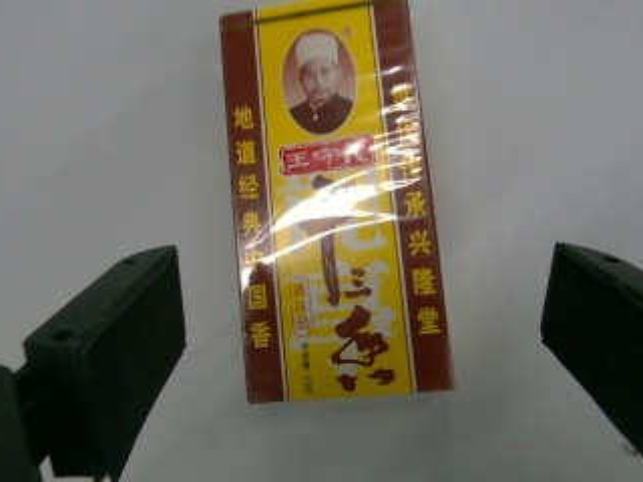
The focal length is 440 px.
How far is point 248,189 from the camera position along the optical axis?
0.13m

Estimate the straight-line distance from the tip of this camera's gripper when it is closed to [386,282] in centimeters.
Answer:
1.4

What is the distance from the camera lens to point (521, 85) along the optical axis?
14.7 centimetres

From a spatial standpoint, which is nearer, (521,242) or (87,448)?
(87,448)

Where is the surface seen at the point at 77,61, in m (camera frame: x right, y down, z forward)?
(-0.095, -0.070, 0.168)

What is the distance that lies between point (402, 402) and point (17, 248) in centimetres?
15.3

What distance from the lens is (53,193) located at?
16.4cm

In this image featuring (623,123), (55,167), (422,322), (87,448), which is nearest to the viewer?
(87,448)

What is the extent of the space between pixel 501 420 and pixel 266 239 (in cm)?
9.4

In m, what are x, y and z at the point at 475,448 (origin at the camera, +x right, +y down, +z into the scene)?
(0.049, 0.067, 0.139)

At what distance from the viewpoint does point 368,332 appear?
0.403ft

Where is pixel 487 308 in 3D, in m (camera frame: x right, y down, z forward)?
(0.054, 0.022, 0.142)

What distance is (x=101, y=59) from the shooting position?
0.547 feet

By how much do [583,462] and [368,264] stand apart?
0.09 m

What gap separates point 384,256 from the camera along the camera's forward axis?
12.4 cm

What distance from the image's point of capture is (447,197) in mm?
147

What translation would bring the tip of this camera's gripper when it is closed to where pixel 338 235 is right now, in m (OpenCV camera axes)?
(-0.004, -0.009, 0.012)

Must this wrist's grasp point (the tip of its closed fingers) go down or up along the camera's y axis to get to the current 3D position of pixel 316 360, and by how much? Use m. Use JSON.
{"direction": "down", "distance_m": 0.026}

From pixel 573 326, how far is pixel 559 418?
6.8 cm

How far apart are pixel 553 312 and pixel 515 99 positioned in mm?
84

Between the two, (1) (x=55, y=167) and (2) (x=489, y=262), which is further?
(1) (x=55, y=167)

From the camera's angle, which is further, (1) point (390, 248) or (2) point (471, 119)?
(2) point (471, 119)

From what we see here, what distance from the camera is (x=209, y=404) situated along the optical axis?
15.1 cm

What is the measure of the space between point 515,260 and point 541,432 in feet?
0.18

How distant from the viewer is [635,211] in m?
0.14

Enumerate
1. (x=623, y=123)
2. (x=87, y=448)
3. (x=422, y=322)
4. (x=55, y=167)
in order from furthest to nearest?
(x=55, y=167), (x=623, y=123), (x=422, y=322), (x=87, y=448)

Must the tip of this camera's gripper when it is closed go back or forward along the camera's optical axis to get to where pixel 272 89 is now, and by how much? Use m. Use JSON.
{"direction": "forward", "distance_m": 0.019}
